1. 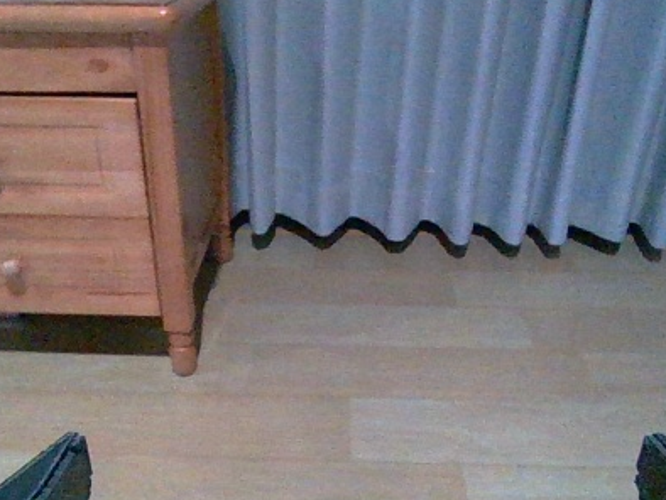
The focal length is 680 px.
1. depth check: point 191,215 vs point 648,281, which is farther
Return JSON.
{"result": "point 648,281"}
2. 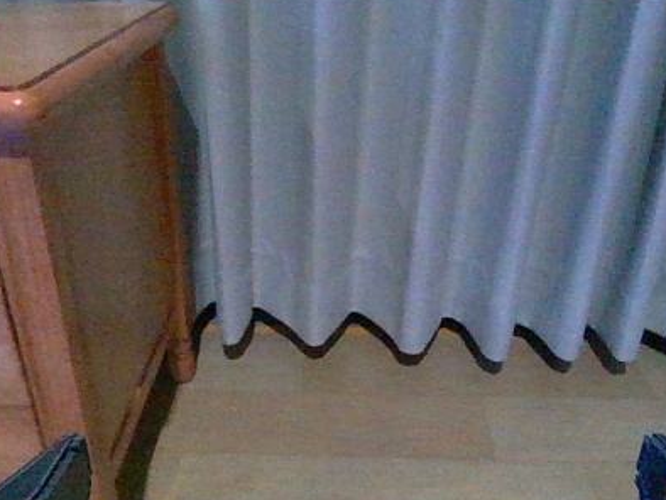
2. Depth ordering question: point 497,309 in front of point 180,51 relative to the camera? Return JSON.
{"result": false}
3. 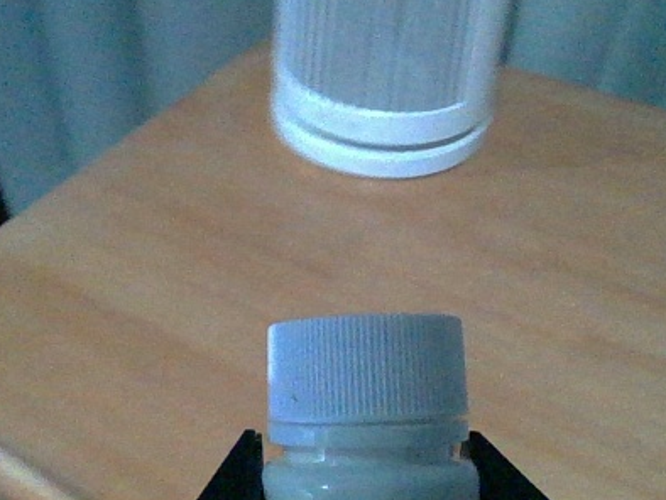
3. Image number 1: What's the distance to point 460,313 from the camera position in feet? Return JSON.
{"result_ft": 4}
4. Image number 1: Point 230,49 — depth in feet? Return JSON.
{"result_ft": 4}
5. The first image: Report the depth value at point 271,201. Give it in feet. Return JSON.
{"result_ft": 4}
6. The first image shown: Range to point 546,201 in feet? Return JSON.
{"result_ft": 4}
